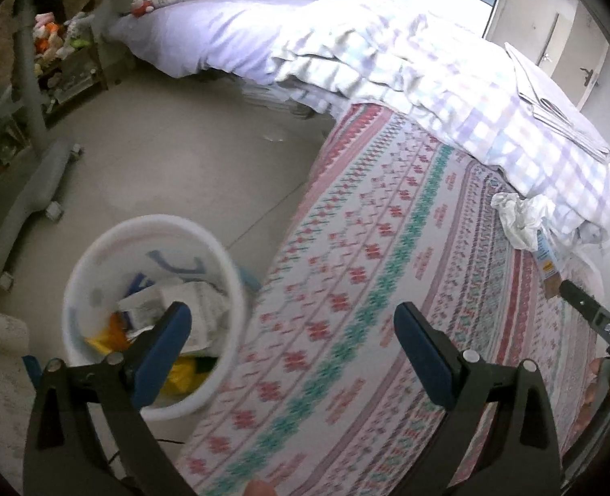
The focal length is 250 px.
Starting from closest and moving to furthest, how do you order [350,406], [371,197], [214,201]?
[350,406], [371,197], [214,201]

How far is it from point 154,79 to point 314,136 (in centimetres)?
93.7

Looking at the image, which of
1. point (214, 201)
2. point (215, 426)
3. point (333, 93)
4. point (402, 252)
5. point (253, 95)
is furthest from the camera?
point (253, 95)

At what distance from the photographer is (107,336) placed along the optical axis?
0.598 feet

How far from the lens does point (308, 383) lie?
0.155 meters

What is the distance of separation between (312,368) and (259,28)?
2.077 feet

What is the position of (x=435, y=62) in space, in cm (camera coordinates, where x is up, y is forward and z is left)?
(27.0, 25.3, -20.0)

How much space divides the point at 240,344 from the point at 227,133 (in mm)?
720

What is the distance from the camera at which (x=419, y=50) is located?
25.6 centimetres

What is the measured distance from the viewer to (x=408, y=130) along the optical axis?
0.987 ft

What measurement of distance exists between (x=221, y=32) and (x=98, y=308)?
2.199 ft

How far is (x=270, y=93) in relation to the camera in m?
0.717

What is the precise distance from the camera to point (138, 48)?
61.1cm

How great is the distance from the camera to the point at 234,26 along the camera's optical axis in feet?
1.354

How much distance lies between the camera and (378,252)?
211 millimetres

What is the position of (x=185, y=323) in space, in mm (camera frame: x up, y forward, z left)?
(-33, 94, 51)

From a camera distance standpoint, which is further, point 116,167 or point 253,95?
point 253,95

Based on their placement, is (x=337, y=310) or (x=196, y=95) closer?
(x=337, y=310)

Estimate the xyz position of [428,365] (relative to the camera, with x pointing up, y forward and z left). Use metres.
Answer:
(-0.044, 0.077, -0.046)

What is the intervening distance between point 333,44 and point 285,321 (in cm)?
35.2

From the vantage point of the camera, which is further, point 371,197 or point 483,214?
point 483,214

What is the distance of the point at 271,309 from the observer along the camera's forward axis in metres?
0.176

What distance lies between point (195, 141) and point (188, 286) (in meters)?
0.597
